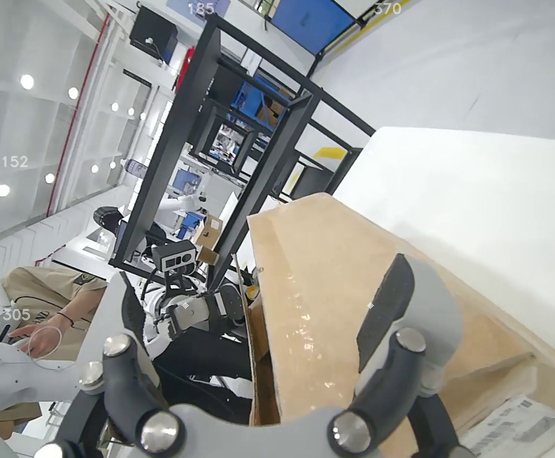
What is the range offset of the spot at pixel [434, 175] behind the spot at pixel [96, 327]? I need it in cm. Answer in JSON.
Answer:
{"result_cm": 33.8}
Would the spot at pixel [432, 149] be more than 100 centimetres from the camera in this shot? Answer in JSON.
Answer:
{"result": false}
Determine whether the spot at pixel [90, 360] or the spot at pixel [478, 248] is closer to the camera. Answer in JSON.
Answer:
{"result": "spot at pixel [90, 360]"}
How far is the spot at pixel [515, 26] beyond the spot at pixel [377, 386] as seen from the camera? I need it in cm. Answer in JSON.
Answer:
{"result_cm": 114.9}
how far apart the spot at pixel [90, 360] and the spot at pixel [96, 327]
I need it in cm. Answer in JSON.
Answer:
{"result_cm": 1.3}
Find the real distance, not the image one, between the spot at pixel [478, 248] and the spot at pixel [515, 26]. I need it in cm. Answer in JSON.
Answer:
{"result_cm": 163.9}
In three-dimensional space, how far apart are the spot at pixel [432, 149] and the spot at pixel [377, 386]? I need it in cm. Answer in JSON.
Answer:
{"result_cm": 49.0}
